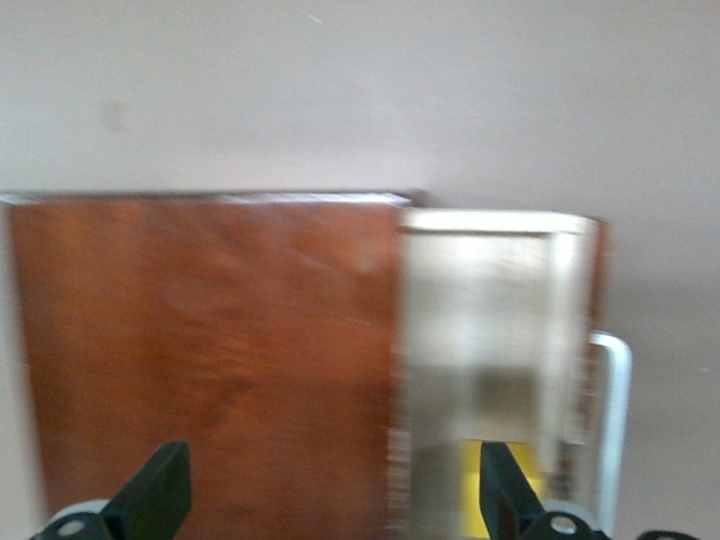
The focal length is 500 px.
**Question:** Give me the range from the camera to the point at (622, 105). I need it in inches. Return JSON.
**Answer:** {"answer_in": 17.0}

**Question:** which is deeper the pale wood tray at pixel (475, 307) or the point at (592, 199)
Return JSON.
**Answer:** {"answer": "point at (592, 199)"}

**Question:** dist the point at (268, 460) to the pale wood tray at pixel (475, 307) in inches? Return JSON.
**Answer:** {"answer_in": 7.4}

